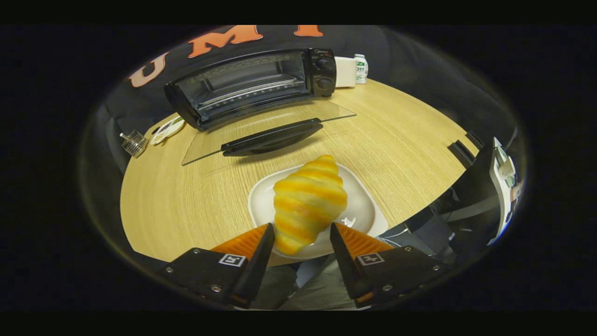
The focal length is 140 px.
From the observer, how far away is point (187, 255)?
6.5 cm

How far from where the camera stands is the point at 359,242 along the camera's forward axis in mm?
94

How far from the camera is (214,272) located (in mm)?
58

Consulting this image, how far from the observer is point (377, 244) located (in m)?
0.083

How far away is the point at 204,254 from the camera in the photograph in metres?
0.074

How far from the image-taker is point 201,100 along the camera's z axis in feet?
0.862

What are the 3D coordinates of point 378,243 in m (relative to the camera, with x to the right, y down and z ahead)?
(0.088, 0.051, 0.084)

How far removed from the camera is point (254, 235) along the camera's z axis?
0.415 feet

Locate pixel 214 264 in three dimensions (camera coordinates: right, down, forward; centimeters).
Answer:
(-4.8, 5.2, 6.6)

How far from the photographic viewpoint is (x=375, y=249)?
0.255 feet

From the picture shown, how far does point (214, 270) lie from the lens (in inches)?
2.37

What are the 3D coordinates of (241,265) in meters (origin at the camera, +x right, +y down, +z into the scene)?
(-0.029, 0.052, 0.072)
